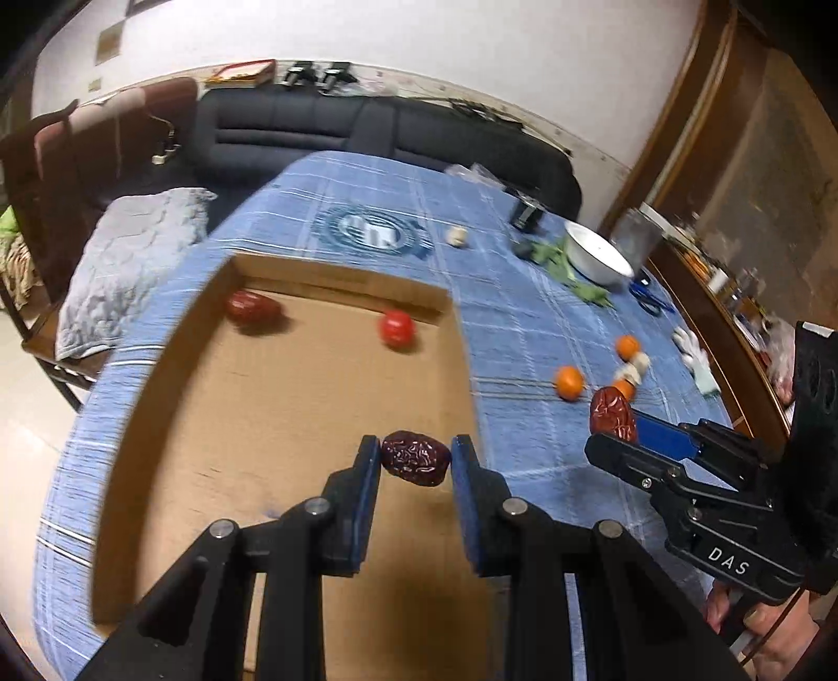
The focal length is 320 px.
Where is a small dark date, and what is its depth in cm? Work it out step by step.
Position in the image: (414, 457)
Opposite edges: (406, 480), (422, 434)
Span in the image = √((422 - 406)² + (480 - 434)²) = 49 px
Actual span ≈ 1.8 cm
Depth = focal length × actual span / span in the image = 320 × 1.8 / 49 = 11.8 cm
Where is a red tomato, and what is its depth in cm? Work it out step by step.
Position in the image: (397, 329)
Opposite edges: (397, 310), (397, 349)
Span in the image = 349 - 310 = 39 px
Actual span ≈ 3.0 cm
Depth = focal length × actual span / span in the image = 320 × 3.0 / 39 = 24.6 cm
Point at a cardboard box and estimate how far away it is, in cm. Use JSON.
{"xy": [240, 429], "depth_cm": 17.9}
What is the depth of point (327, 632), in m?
0.120
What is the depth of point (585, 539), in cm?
6.4
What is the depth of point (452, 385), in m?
0.233
